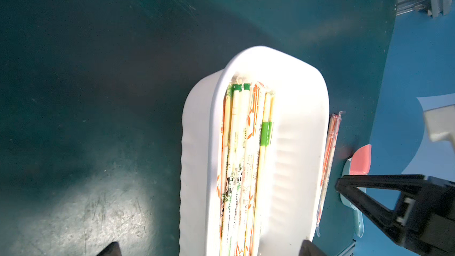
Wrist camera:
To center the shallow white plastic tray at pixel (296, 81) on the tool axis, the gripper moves 8.3 cm right and 5.4 cm up.
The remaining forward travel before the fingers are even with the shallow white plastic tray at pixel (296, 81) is 11.4 cm.
